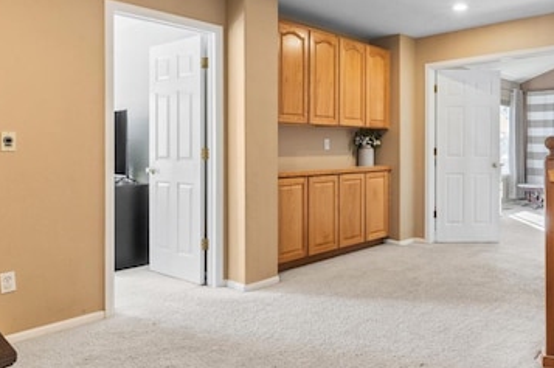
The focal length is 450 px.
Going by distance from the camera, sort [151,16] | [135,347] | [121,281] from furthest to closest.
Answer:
[121,281] → [151,16] → [135,347]

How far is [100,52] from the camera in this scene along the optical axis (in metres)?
3.14

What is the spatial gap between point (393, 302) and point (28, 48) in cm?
284

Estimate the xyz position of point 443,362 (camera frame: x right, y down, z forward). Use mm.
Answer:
(875, 930, 2304)

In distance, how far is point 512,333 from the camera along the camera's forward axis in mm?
2586

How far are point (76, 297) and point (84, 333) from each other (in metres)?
0.25

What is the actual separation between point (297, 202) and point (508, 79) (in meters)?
6.41

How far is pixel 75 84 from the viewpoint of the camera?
3062mm

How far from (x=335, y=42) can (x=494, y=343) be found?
3.11m

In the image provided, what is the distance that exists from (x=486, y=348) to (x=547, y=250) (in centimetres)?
67

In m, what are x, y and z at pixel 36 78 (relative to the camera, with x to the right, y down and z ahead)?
(-1.39, -0.64, 2.93)

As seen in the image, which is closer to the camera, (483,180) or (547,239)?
(547,239)

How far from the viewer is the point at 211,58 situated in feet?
12.1

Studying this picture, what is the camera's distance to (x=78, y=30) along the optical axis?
3.04m

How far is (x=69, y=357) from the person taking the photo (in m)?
2.68

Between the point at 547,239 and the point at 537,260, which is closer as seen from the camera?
the point at 547,239

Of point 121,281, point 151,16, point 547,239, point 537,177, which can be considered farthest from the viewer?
point 537,177

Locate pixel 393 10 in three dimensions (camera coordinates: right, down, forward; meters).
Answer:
(1.10, -1.64, 4.00)

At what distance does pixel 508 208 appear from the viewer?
7.57 meters

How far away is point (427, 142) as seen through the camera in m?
5.01

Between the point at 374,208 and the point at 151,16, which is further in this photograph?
the point at 374,208

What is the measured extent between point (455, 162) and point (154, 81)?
3.31 metres

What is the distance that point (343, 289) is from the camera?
3.59 metres
